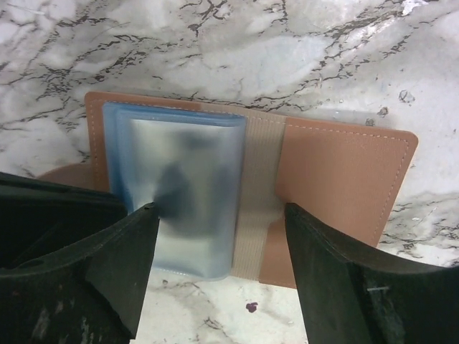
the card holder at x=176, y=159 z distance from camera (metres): 0.139
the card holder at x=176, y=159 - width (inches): 2.8
